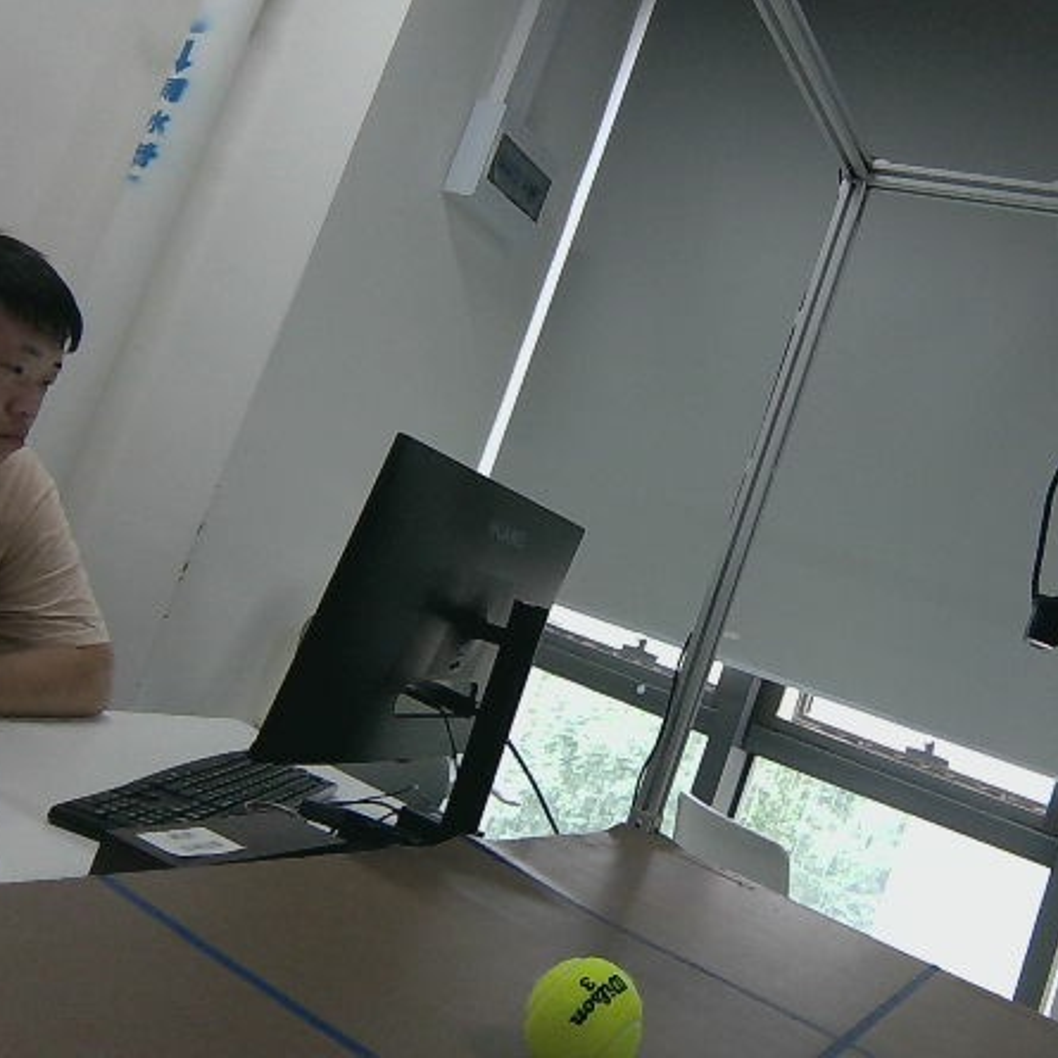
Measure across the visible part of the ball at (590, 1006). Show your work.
True size ≈ 6.5 cm
Endpoints: (529, 1006), (640, 1006)
Size in pixels = 640 - 529 = 111 px
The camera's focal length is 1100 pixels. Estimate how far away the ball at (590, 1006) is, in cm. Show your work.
Depth = focal length * true size / size in pixels = 1100 * 6.5 / 111 = 64.4 cm
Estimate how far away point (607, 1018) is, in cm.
62.8
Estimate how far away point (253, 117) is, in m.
2.354
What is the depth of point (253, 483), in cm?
225.4
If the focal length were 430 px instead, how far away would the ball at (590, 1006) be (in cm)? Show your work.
Depth = focal length * true size / size in pixels = 430 * 6.5 / 111 = 25.2 cm
